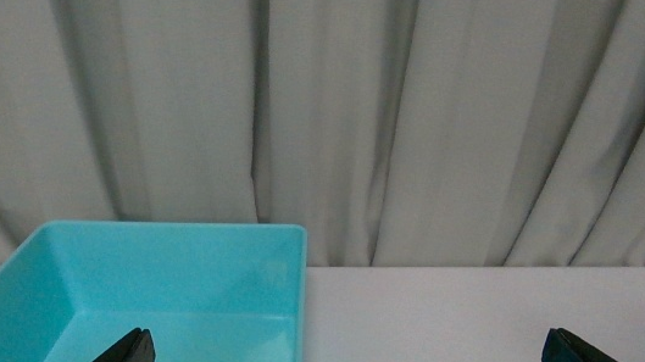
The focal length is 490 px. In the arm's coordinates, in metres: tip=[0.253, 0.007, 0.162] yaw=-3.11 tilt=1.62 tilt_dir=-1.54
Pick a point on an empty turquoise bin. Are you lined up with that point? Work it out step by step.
Empty turquoise bin: at (177, 227)
Where the gripper would land if lowered vertically: below the image
Gap right in the image ≈ -0.111 m
Gap up in the image ≈ 0.305 m
Image right, in the arm's axes = (cos(yaw), sin(yaw)) = (cos(-3.11), sin(-3.11)) = (-1.000, -0.032)
Image up, in the arm's axes = (-sin(yaw), cos(yaw)) = (0.032, -1.000)
Move = gap right · image right + gap up · image up = -0.111 · (-1.000, -0.032) + 0.305 · (0.032, -1.000) = (0.121, -0.301) m
Target = tip + move = (0.253, 0.007) + (0.121, -0.301) = (0.374, -0.294) m
Distance to move = √(0.121² + (-0.301)²) = 0.324 m
Lined up (within 0.02 m)? 0.324 ≥ 0.02, so no
